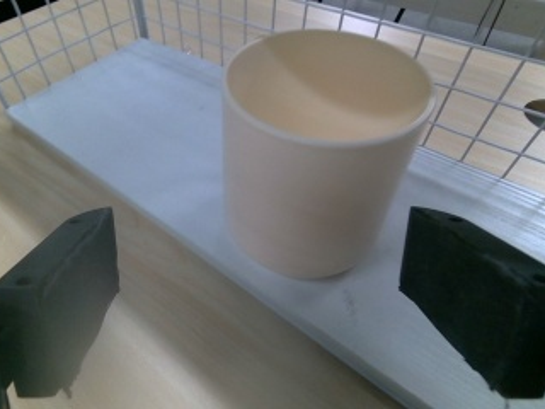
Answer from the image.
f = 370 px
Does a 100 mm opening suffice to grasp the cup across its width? Yes
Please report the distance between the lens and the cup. 183 mm
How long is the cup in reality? 114 mm
